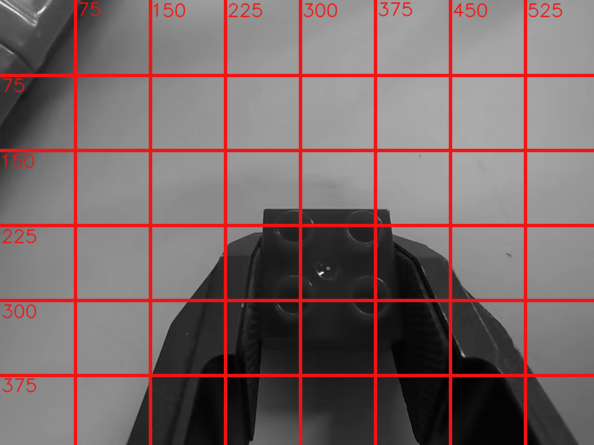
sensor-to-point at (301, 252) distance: 8.7 cm
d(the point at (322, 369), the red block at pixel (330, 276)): 2.3 cm
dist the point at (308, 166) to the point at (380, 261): 4.3 cm
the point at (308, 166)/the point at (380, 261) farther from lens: the point at (308, 166)
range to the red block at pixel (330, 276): 8.4 cm
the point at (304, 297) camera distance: 8.1 cm
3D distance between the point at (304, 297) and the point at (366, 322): 1.4 cm
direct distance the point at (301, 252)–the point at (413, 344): 3.1 cm
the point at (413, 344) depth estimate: 7.5 cm
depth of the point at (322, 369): 8.7 cm
